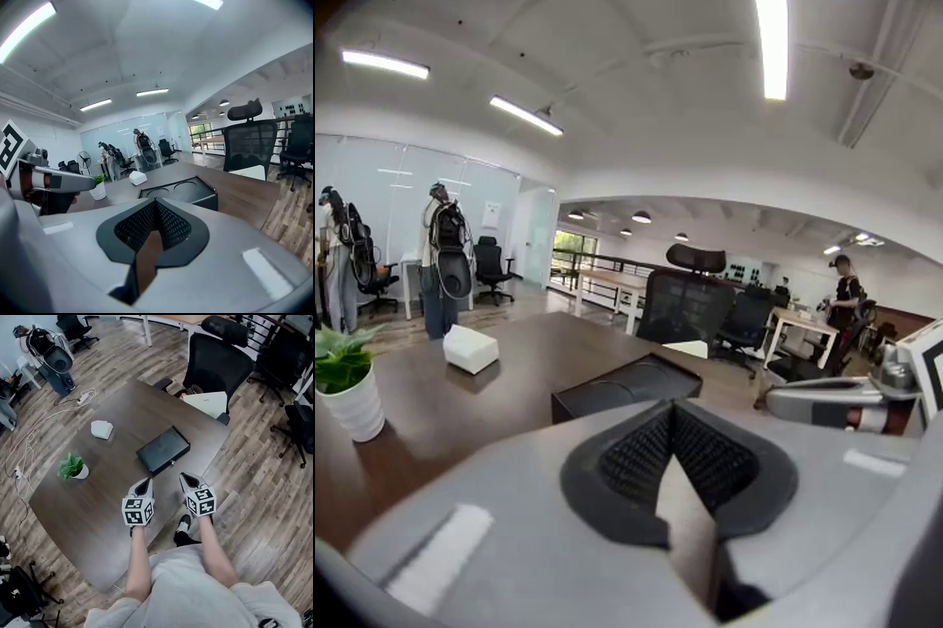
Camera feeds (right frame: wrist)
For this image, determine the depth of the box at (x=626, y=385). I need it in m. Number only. 0.33
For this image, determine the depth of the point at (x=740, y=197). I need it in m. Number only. 2.05
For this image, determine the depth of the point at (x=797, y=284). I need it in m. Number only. 3.32
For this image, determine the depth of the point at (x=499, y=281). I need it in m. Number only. 3.05
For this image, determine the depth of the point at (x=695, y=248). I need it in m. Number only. 1.07
